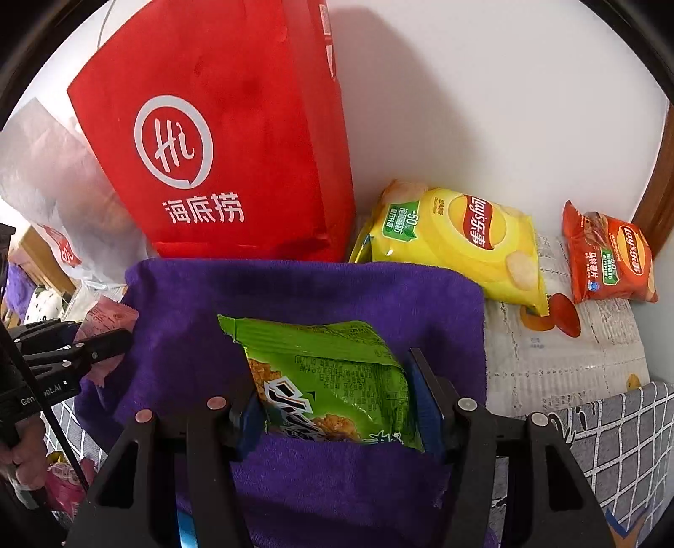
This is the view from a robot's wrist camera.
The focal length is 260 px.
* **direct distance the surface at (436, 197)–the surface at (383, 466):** 22.8 cm
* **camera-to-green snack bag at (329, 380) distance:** 8.3 cm
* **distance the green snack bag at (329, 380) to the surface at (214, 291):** 19.2 cm
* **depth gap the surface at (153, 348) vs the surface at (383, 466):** 7.2 cm
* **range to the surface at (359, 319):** 20.3 cm
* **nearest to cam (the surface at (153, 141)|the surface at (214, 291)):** the surface at (153, 141)
